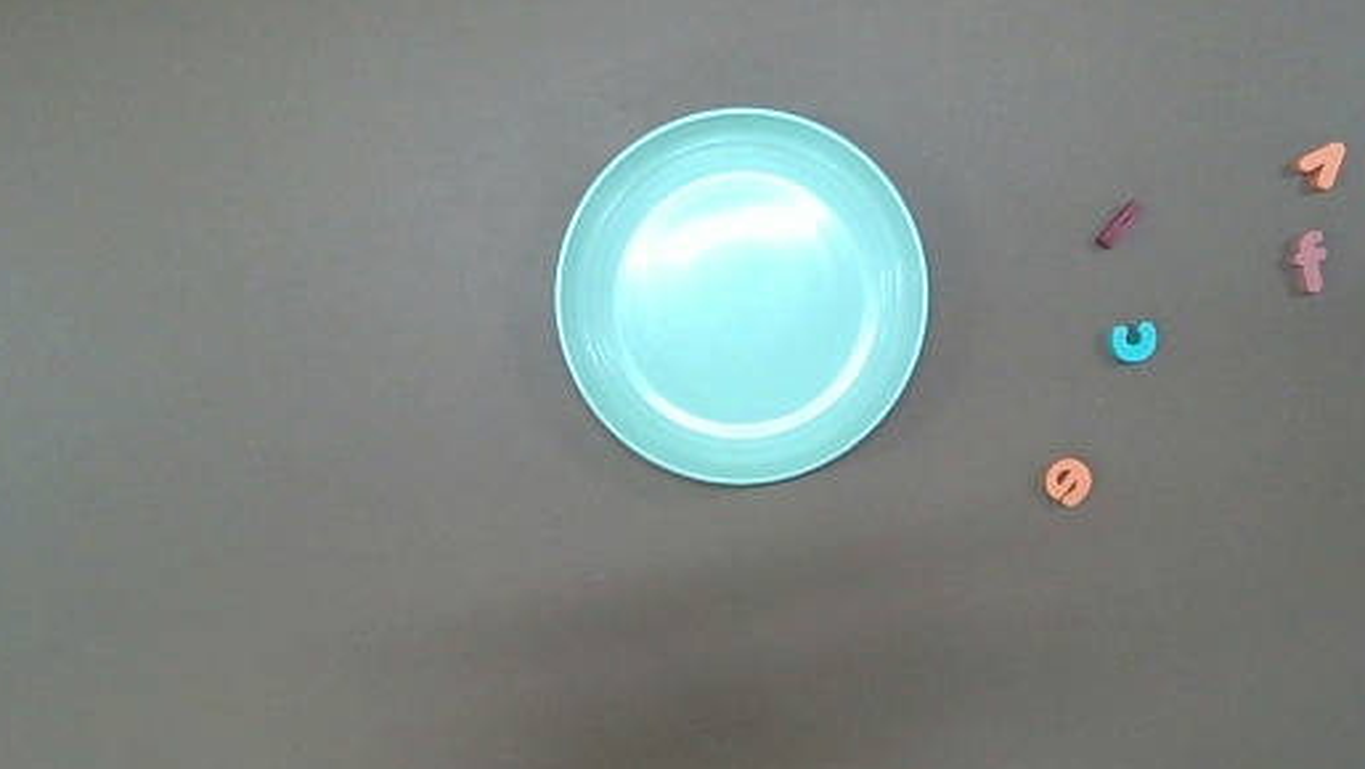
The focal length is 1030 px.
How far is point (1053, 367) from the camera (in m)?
0.573
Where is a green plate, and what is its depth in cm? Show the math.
Location: (740, 295)
Opposite edges: (742, 110), (742, 483)
Span in the image = 483 − 110 = 373 px
Physical span ≈ 19.8 cm
Depth = focal length × physical span ÷ span in the image = 1030 × 19.8 ÷ 373 = 54.7 cm
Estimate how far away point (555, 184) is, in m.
0.562
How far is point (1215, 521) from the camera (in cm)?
58.2
